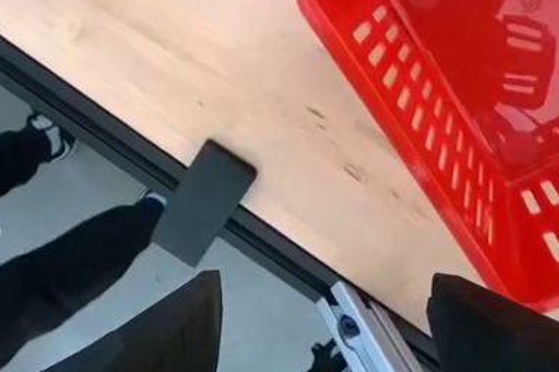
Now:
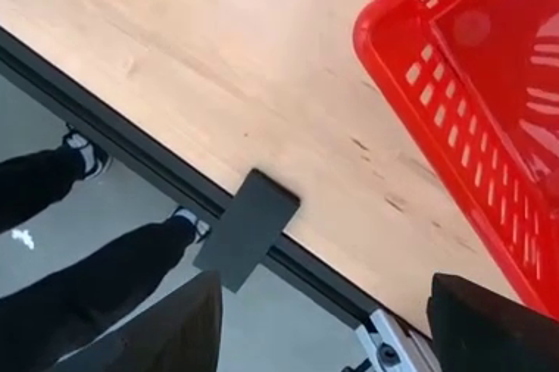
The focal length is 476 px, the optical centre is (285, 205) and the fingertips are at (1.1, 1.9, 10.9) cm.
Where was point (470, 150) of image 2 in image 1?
[422, 115]
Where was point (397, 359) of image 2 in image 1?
[357, 330]
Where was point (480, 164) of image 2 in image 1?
[433, 129]
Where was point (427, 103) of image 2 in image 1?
[376, 64]
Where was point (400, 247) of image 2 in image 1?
[359, 218]
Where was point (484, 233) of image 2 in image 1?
[437, 199]
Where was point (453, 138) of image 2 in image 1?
[404, 102]
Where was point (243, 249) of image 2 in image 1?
[200, 222]
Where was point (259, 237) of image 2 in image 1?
[216, 209]
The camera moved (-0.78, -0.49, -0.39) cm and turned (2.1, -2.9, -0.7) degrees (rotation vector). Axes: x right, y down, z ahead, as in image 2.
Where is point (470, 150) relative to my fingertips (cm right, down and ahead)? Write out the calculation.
In image 1: (422, 115)
Lens distortion: small
Without the rotation = (422, 115) rotated by (-2.1, 2.9, 0.7) degrees = (449, 134)
Disparity in x = 449 - 470 = -21 px
Pixels from centre = 449 - 285 = 164 px
Depth = (focal length * move right - pixels from centre * move ahead) / disparity = (476 * (-0.78) - 164 * (-0.39)) / (-21) = (-371.28 - (-63.96)) / (-21) = -307.32 / (-21) = 14.6 cm
Right of the camera = (x - centre x) * depth / focal length = (470 - 285) * 14.6 / 476 = 5.7 cm
Down from the camera = (y - centre y) * depth / focal length = (150 - 205) * 14.6 / 476 = -1.7 cm
From the fingertips = (right, down, depth) - fingertips = (5.7, -1.7, 14.6) - (1.1, 1.9, 10.9) = (4.6, -3.6, 3.7) cm
Is that point where the fingertips would close? no
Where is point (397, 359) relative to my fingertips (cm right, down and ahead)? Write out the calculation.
In image 1: (357, 330)
Lens distortion: small
Without the rotation = (357, 330) rotated by (-2.1, 2.9, 0.7) degrees = (381, 351)
Disparity in x = 381 - 397 = -16 px
Pixels from centre = 381 - 285 = 96 px
Depth = (focal length * move right - pixels from centre * move ahead) / disparity = (476 * (-0.78) - 96 * (-0.39)) / (-16) = (-371.28 - (-37.44)) / (-16) = -333.84 / (-16) = 20.9 cm
Right of the camera = (x - centre x) * depth / focal length = (397 - 285) * 20.9 / 476 = 4.9 cm
Down from the camera = (y - centre y) * depth / focal length = (359 - 205) * 20.9 / 476 = 6.8 cm
From the fingertips = (right, down, depth) - fingertips = (4.9, 6.8, 20.9) - (1.1, 1.9, 10.9) = (3.8, 4.9, 10.0) cm
Is that point where the fingertips would close? no
